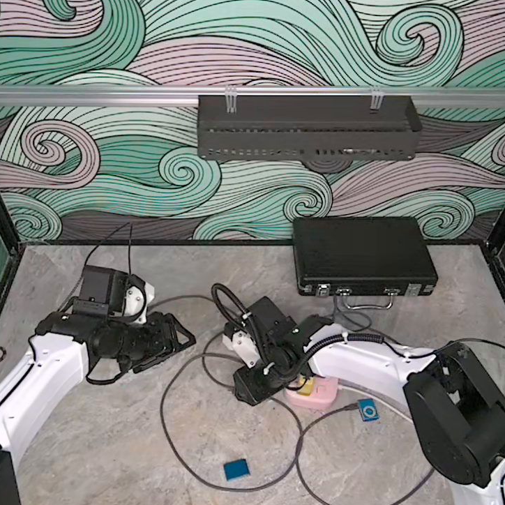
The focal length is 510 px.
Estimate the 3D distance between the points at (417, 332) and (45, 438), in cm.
76.8
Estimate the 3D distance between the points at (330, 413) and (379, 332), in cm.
22.8
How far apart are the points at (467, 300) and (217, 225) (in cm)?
59.9
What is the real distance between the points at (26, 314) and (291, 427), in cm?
61.1
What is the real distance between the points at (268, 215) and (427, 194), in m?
0.368
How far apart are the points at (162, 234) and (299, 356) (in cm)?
65.3
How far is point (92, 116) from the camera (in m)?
1.026
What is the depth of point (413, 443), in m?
0.914
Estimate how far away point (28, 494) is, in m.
0.855
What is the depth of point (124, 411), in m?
0.957
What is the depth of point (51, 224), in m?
1.250
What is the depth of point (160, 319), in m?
0.769
